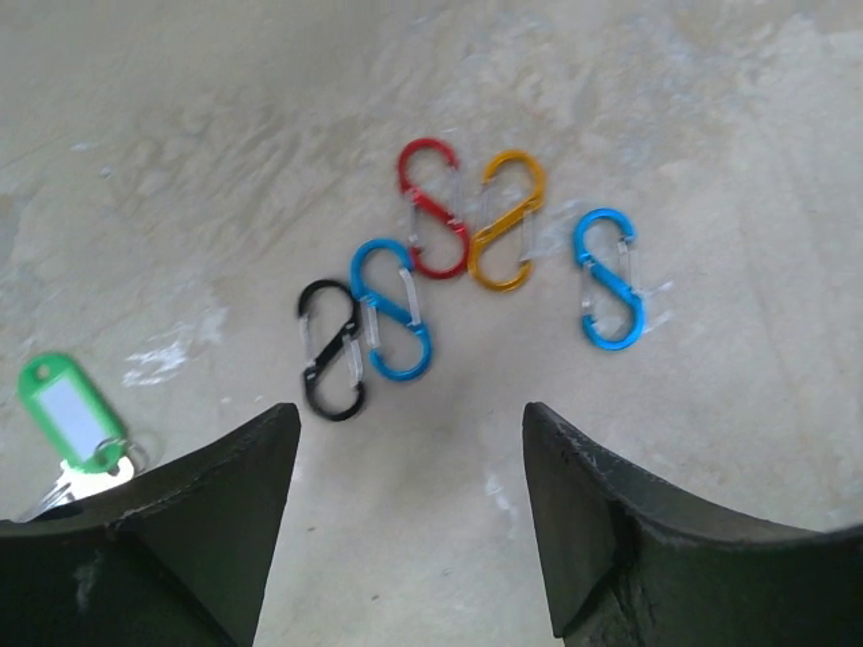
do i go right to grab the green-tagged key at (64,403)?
no
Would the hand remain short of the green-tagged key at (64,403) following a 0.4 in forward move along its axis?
yes
